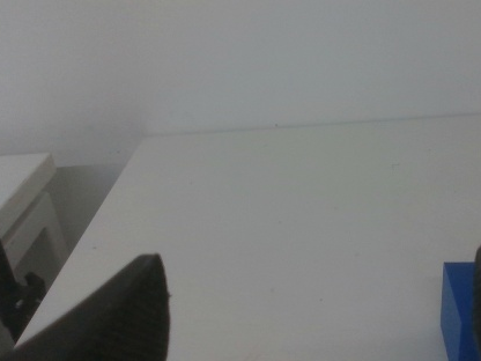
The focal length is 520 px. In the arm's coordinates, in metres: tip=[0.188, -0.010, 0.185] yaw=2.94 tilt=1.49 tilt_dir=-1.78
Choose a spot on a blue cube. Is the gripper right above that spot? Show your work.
Blue cube: pixel (459, 311)
Where the gripper would land: below the picture
Gap right in the picture: about 0.075 m
Gap up in the picture: about 0.128 m
Picture right, in the arm's axes = (cos(yaw), sin(yaw)) = (cos(2.94), sin(2.94)) = (-0.980, 0.200)
Picture up, in the arm's axes = (-sin(yaw), cos(yaw)) = (-0.200, -0.980)
Move = gap right * picture right + gap up * picture up = 0.075 * (-0.980, 0.200) + 0.128 * (-0.200, -0.980) = (-0.099, -0.110) m
Goal = tip + move = (0.188, -0.010) + (-0.099, -0.110) = (0.089, -0.120) m
Length of the move = sqrt((-0.099)^2 + (-0.110)^2) = 0.148 m
Lined up (within 0.02 m)? 0.148 >= 0.02, so no
